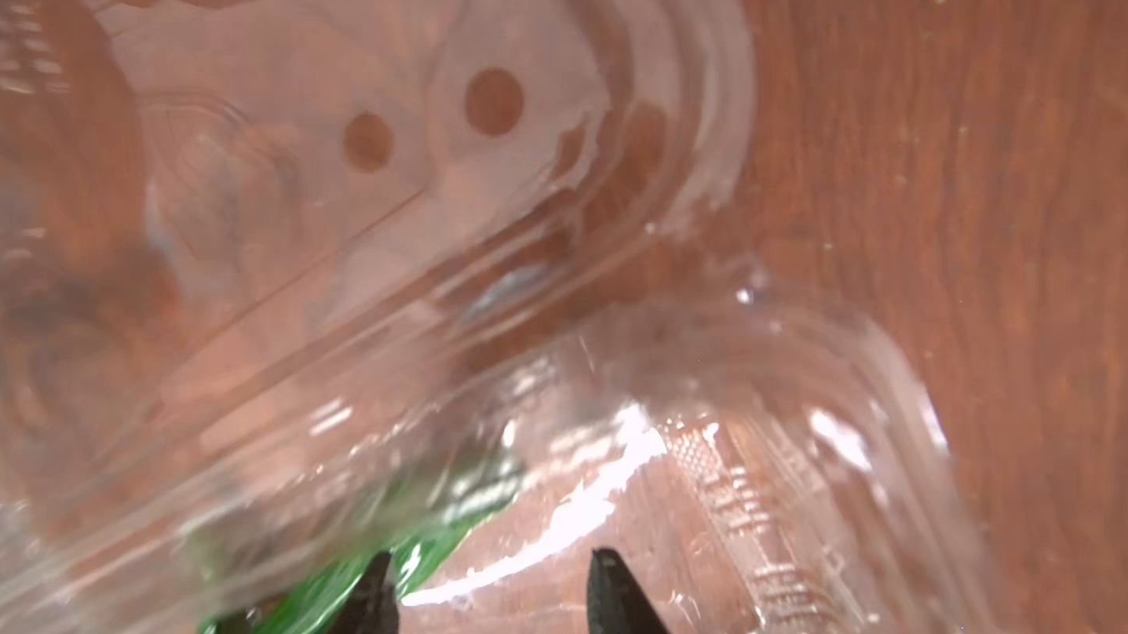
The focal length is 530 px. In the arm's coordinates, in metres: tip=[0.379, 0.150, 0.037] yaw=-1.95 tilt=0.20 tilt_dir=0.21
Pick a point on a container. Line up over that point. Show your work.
Container: pixel (250, 120)
Going straight down, the gripper lands at: (525, 490)
Error right in the image ≈ -0.053 m
Error up in the image ≈ 0.075 m
Image right, in the arm's axes = (cos(yaw), sin(yaw)) = (cos(-1.95), sin(-1.95)) = (-0.370, -0.929)
Image up, in the arm's axes = (-sin(yaw), cos(yaw)) = (0.929, -0.370)
Move = error right × image right + error up × image up = -0.053 × (-0.370, -0.929) + 0.075 × (0.929, -0.370) = (0.089, 0.021) m
Target = tip + move = (0.379, 0.150) + (0.089, 0.021) = (0.468, 0.171) m
Distance to move = √(0.089² + 0.021²) = 0.091 m
Lined up already (within 0.02 m)? 0.091 ≥ 0.02, so no
